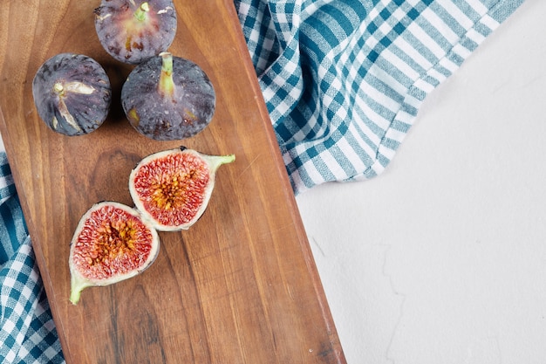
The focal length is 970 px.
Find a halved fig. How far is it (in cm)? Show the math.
Pixel: (174, 187)
Edges: (138, 209), (233, 154)
Span in pixels = √((233 - 138)² + (209 - 154)²) = 110 px
Real span ≈ 6.2 cm
Distance = focal length · real span / span in pixels = 970 · 6.2 / 110 = 54.7 cm
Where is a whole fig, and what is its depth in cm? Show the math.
Pixel: (168, 98)
Edges: (121, 91), (214, 105)
Span in pixels = √((214 - 121)² + (105 - 91)²) = 94 px
Real span ≈ 5.1 cm
Distance = focal length · real span / span in pixels = 970 · 5.1 / 94 = 52.6 cm
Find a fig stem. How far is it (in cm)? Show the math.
Pixel: (167, 75)
Edges: (166, 51), (167, 96)
Span in pixels = √((167 - 166)² + (96 - 51)²) = 45 px
Real span ≈ 2.3 cm
Distance = focal length · real span / span in pixels = 970 · 2.3 / 45 = 49.6 cm
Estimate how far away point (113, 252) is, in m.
0.549
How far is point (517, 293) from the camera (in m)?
0.620
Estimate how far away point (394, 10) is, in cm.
61.7
